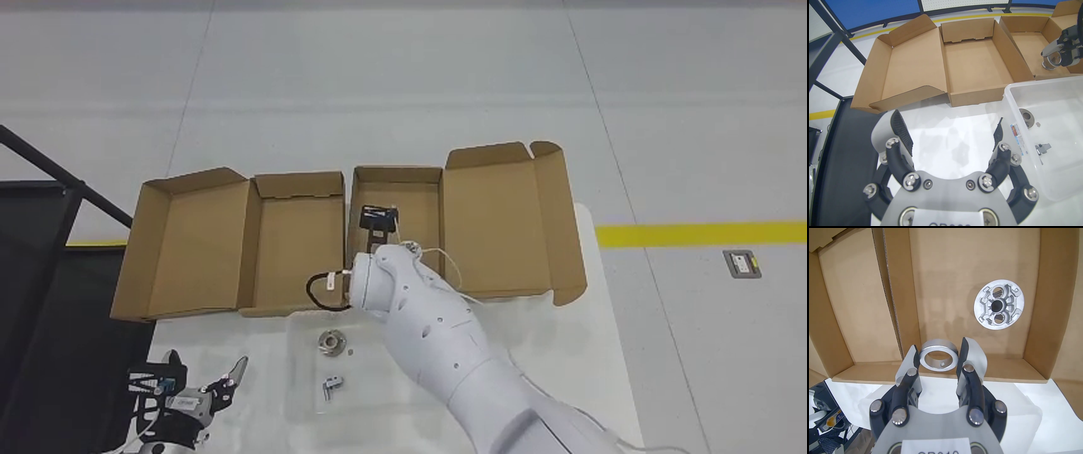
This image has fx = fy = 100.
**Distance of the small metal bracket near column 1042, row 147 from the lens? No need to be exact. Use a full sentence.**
Looking through the camera, the small metal bracket near column 1042, row 147 is about 22 cm away.

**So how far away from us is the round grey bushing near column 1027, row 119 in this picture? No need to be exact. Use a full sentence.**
The camera depth at the round grey bushing near column 1027, row 119 is 25 cm.

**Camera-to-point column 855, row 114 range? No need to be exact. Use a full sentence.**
From the lens, point column 855, row 114 is about 50 cm away.

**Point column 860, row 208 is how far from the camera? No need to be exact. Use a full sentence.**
The camera is separated from point column 860, row 208 by 31 cm.

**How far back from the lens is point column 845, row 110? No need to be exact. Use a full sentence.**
By my estimate, point column 845, row 110 is 53 cm from the camera.

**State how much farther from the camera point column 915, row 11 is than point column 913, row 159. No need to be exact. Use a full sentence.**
Behind point column 913, row 159, at a greater camera distance, sits point column 915, row 11, by 106 cm.

